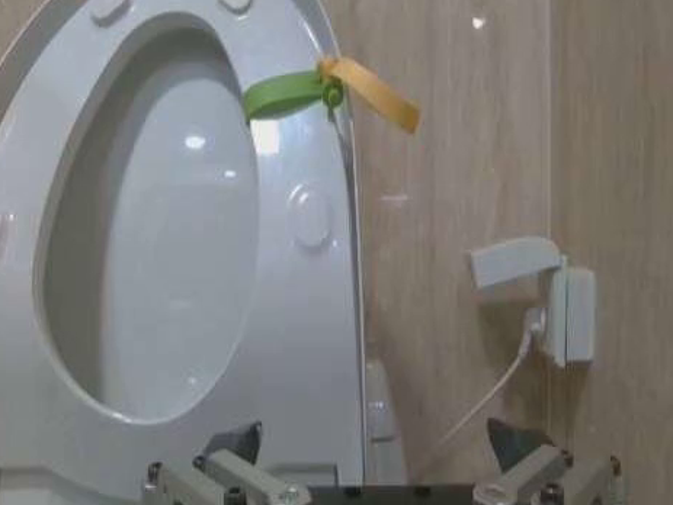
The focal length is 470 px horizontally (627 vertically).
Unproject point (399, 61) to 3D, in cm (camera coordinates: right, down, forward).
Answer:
(10.2, -23.2, 77.5)

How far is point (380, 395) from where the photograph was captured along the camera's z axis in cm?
40.6

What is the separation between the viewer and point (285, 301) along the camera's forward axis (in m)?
0.396

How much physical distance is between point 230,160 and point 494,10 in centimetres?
50.8

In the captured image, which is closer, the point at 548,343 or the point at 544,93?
the point at 548,343

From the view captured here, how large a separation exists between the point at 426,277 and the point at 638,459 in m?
0.350

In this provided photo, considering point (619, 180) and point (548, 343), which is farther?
point (548, 343)

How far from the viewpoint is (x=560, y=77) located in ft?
2.364

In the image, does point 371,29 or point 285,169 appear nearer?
point 285,169

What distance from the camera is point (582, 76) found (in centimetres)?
65.4

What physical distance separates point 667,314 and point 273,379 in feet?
1.283

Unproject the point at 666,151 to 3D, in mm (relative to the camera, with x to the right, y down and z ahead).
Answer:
(333, -77, 460)

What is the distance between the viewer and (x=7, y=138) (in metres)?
0.475

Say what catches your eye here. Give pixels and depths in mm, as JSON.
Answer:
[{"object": "green-yellow strap", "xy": [324, 87], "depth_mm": 440}, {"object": "toilet lid", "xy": [144, 248], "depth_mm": 497}]

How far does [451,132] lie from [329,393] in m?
0.475

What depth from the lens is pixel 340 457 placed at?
1.336ft

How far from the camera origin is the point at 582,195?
63.7 centimetres

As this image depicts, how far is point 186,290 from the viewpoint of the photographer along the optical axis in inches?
19.19
